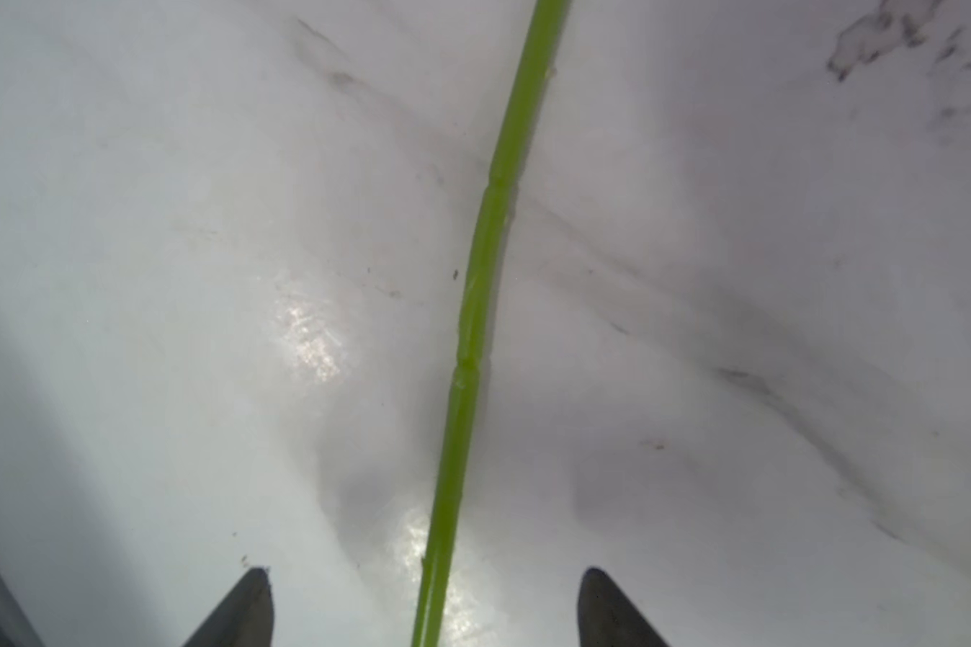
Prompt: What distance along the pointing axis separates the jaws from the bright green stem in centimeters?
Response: 3

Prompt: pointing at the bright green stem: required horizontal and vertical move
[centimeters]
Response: right: 1 / up: 5

